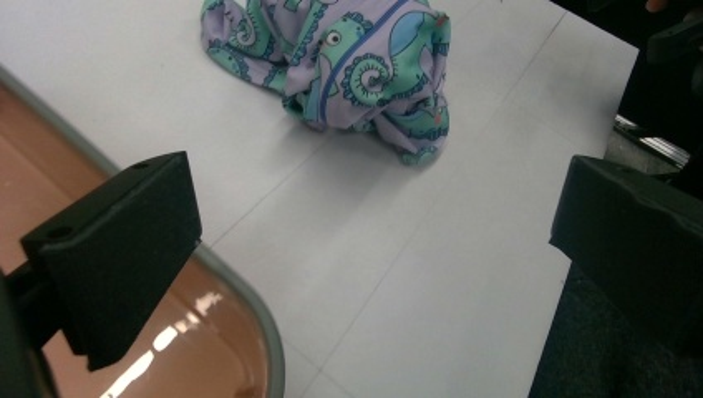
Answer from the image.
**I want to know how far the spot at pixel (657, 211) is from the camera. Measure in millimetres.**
Approx. 63 mm.

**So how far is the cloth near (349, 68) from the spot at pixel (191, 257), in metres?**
Approx. 0.13 m.

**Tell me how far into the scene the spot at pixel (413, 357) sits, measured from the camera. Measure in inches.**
Approx. 8 in.

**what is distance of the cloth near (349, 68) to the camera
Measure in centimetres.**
Approx. 20 cm.

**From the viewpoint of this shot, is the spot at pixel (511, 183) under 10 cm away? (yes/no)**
No.

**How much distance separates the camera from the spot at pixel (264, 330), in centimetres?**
Approx. 11 cm.

